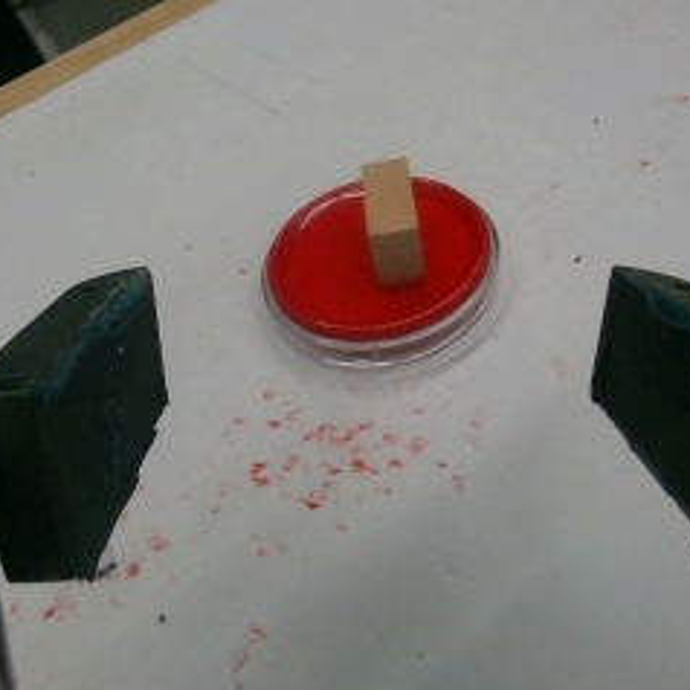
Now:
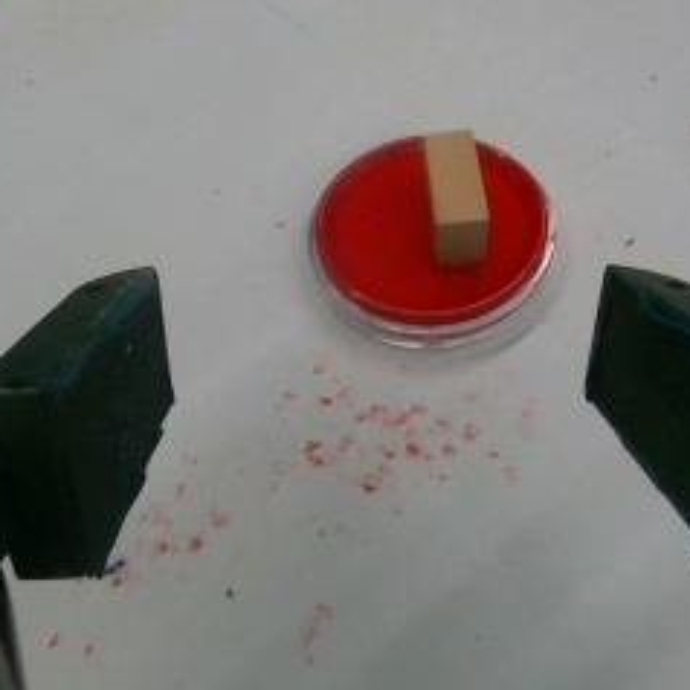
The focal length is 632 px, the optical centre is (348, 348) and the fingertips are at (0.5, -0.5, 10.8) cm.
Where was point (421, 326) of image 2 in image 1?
[368, 342]
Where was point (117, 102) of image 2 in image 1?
[105, 182]
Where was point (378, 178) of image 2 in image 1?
[325, 216]
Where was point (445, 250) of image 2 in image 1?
[383, 267]
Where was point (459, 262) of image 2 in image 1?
[400, 279]
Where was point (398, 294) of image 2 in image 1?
[346, 315]
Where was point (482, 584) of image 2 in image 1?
[428, 598]
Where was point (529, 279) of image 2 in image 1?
[472, 291]
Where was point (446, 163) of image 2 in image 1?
[380, 185]
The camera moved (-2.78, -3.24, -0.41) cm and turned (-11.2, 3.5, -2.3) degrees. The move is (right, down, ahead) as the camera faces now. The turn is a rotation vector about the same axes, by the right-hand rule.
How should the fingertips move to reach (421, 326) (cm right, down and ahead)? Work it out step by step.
Match in image 1: (368, 342)
Lens distortion: small
With the camera's turn undone = (368, 342) rotated by (11.2, -3.5, 2.3) degrees = (332, 217)
Shift in y = 217 - 326 = -109 px
Pixels from centre = 217 - 348 = -131 px
Depth = (focal length × move down - pixels from centre × move ahead) / shift = (632 × (-3.24) - (-131) × (-0.41)) / (-109) = (-2047.68 - 53.71) / (-109) = -2101.39 / (-109) = 19.3 cm
Right of the camera = (x - centre x) × depth / focal length = (421 - 348) × 19.3 / 632 = 2.2 cm
Down from the camera = (y - centre y) × depth / focal length = (326 - 348) × 19.3 / 632 = -0.7 cm
Offset = (right, down, depth) - fingertips = (2.2, -0.7, 19.3) - (0.5, -0.5, 10.8) = (1.7, -0.2, 8.5) cm
Between the fingers? no
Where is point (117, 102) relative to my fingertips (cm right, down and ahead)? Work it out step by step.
Match in image 1: (105, 182)
Lens distortion: small
With the camera's turn undone = (105, 182) rotated by (11.2, -3.5, 2.3) degrees = (49, 22)
Shift in y = 22 - 102 = -80 px
Pixels from centre = 22 - 348 = -326 px
Depth = (focal length × move down - pixels from centre × move ahead) / shift = (632 × (-3.24) - (-326) × (-0.41)) / (-80) = (-2047.68 - 133.66) / (-80) = -2181.34 / (-80) = 27.3 cm
Right of the camera = (x - centre x) × depth / focal length = (117 - 348) × 27.3 / 632 = -10.0 cm
Down from the camera = (y - centre y) × depth / focal length = (102 - 348) × 27.3 / 632 = -10.6 cm
Offset = (right, down, depth) - fingertips = (-10.0, -10.6, 27.3) - (0.5, -0.5, 10.8) = (-10.5, -10.1, 16.5) cm
Between the fingers? no
